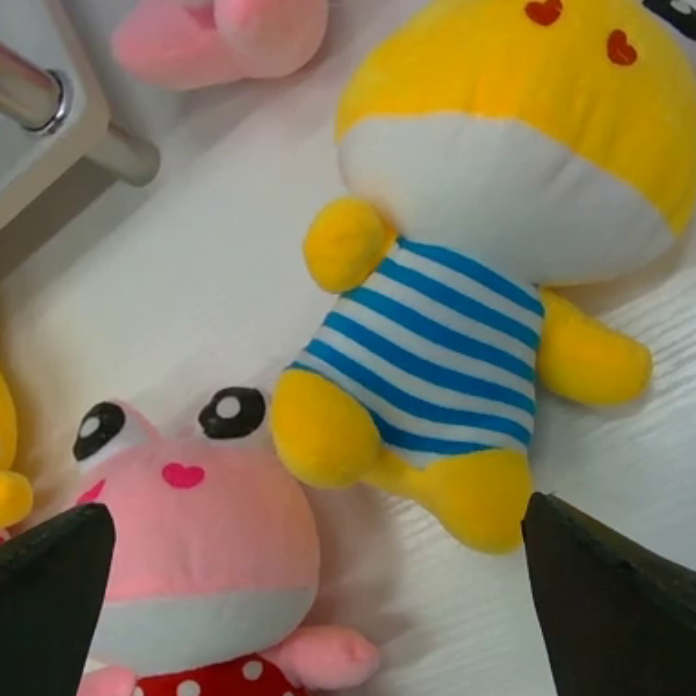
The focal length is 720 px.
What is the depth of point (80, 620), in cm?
13.0
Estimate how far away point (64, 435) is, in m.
0.37
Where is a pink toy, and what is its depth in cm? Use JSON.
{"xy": [195, 35], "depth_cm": 29.2}
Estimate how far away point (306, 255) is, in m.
0.23
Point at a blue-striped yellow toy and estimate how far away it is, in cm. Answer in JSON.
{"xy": [517, 135], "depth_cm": 20.6}
